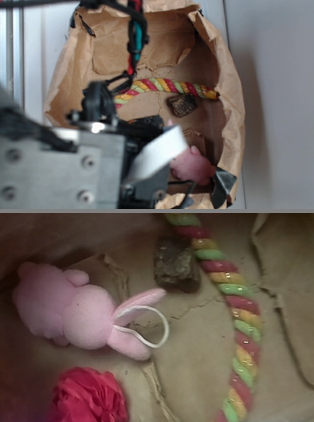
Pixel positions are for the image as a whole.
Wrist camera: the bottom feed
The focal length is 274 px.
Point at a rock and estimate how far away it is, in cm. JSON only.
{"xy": [175, 267], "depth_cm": 17.9}
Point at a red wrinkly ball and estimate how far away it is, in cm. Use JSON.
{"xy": [85, 415], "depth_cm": 15.2}
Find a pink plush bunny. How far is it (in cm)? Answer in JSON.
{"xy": [75, 310], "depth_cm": 16.1}
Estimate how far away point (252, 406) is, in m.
0.199
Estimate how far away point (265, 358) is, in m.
0.204
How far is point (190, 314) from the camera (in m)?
0.205
